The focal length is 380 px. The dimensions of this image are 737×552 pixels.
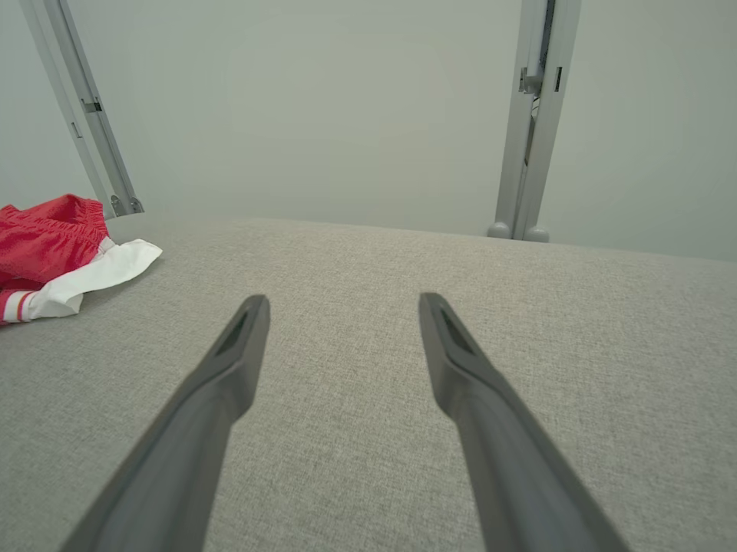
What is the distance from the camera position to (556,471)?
2.50 inches

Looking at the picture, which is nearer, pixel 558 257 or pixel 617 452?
pixel 617 452

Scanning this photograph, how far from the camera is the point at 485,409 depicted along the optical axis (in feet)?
0.25

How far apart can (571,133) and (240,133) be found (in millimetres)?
635

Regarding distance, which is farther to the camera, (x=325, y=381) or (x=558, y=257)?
(x=558, y=257)

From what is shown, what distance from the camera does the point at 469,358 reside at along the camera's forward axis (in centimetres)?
8.7

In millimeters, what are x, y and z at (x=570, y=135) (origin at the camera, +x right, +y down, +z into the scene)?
(319, -224, 631)

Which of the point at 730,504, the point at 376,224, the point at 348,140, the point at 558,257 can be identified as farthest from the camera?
the point at 376,224

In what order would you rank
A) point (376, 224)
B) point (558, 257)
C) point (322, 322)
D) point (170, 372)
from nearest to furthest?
point (170, 372) → point (322, 322) → point (558, 257) → point (376, 224)

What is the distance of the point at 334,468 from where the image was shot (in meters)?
0.19

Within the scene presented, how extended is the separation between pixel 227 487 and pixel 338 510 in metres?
0.06

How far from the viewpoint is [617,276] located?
330 millimetres

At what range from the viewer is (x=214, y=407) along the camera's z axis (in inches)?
2.81

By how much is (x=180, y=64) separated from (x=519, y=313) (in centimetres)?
85.6

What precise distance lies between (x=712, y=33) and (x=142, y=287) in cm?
76.1

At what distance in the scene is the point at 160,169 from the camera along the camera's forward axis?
93.2 cm

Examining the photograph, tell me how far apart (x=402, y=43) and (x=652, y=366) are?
606mm

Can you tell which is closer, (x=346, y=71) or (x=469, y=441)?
(x=469, y=441)

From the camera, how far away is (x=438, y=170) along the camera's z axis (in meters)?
0.73

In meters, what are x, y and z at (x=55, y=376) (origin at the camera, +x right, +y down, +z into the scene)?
(-0.221, 0.072, 0.243)

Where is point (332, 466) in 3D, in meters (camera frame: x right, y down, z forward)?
(-0.018, 0.095, 0.187)

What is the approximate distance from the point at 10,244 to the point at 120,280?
0.10m

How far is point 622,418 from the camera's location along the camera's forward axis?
0.21 meters
